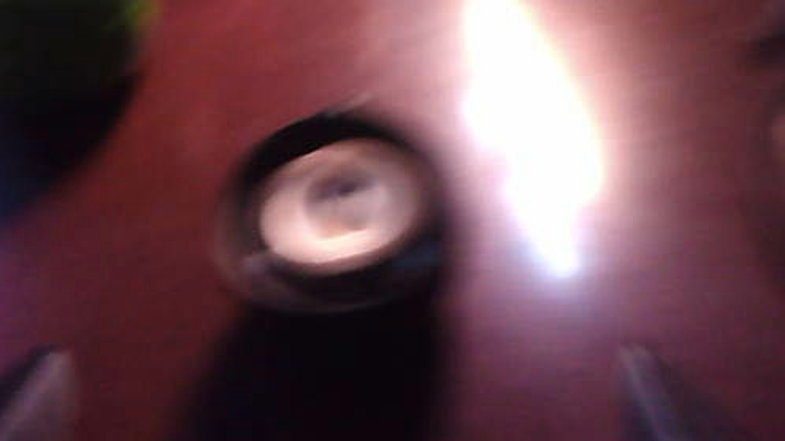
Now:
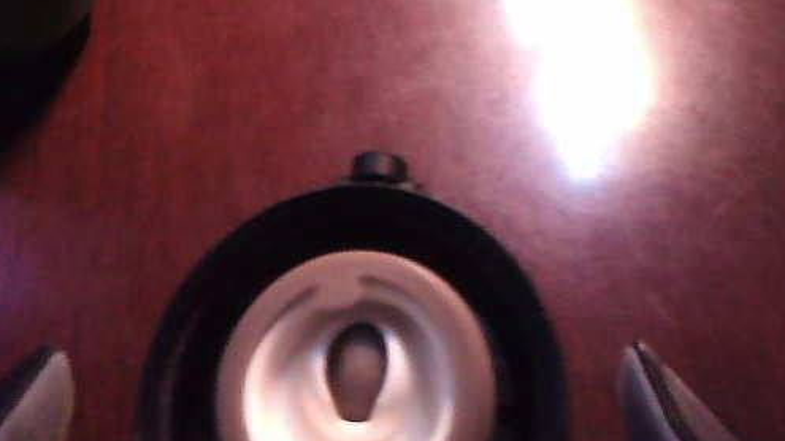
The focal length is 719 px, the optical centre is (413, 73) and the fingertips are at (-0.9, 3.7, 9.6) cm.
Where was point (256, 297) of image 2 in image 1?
[280, 176]
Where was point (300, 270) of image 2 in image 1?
[305, 159]
